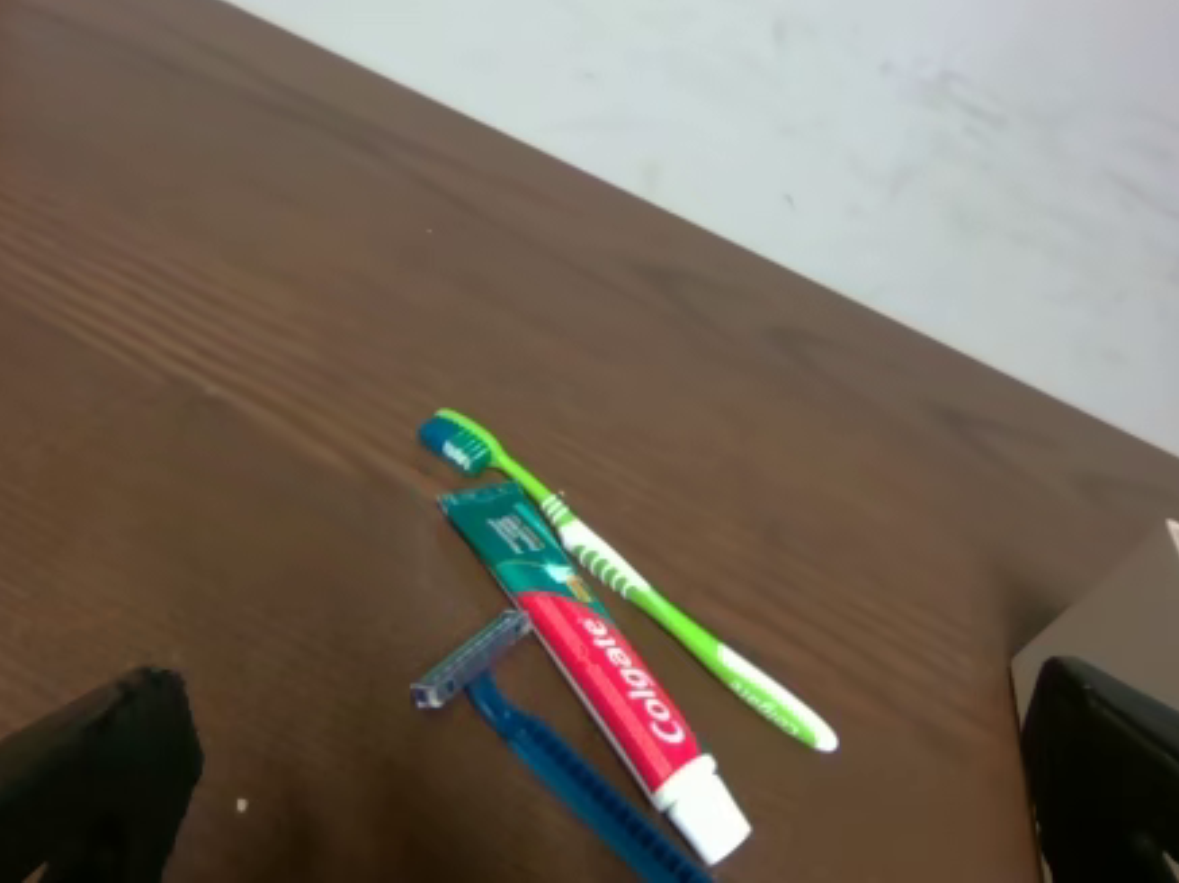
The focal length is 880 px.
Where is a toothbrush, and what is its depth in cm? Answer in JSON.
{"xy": [454, 436], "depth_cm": 33.3}
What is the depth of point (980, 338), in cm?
59.8
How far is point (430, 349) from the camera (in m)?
0.385
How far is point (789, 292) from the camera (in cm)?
57.4
